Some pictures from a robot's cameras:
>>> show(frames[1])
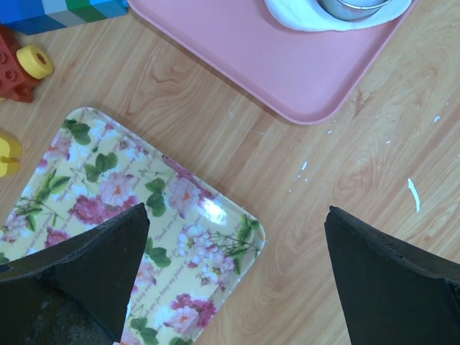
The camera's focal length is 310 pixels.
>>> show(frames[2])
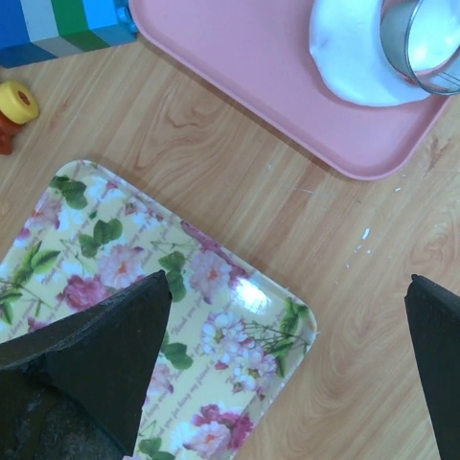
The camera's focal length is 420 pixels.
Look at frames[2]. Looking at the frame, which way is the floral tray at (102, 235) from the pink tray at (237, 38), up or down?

down

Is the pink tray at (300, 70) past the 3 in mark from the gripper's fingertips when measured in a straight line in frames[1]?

yes

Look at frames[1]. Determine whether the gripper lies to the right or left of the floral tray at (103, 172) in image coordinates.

right

